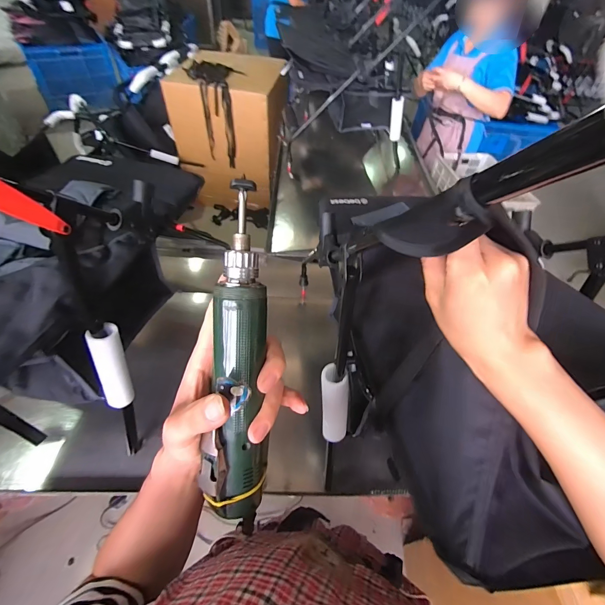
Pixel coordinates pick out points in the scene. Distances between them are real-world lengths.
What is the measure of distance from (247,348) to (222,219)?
2.194 m

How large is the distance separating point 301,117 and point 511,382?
2.123 m

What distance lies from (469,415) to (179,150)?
2.286 metres

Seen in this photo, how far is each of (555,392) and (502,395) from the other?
3.4 cm

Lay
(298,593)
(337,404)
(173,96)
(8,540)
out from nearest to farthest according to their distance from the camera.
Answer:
(298,593), (337,404), (8,540), (173,96)

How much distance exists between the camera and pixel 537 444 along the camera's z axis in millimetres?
241

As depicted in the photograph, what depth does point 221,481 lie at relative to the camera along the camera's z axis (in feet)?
0.829

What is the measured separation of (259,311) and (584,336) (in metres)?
0.463

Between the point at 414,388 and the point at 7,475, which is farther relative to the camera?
the point at 7,475

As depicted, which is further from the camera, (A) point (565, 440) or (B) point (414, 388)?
(B) point (414, 388)

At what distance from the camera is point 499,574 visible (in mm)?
240

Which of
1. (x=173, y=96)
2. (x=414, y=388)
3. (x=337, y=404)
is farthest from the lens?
(x=173, y=96)

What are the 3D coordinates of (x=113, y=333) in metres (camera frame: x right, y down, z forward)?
(-0.307, 0.050, 0.562)

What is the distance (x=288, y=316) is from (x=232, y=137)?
1.453 metres

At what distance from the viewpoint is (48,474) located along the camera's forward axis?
0.756m

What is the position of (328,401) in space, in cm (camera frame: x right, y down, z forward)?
(4.7, 16.5, 55.7)

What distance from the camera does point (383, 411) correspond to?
0.358 metres

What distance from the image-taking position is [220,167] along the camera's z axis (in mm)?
2140

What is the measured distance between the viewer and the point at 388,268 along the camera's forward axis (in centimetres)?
43.2

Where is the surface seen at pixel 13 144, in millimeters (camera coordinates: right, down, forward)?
(-1808, -1000, 2159)

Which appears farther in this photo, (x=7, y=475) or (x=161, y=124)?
(x=161, y=124)

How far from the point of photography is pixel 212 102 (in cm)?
187.2

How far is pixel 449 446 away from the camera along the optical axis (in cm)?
27.9
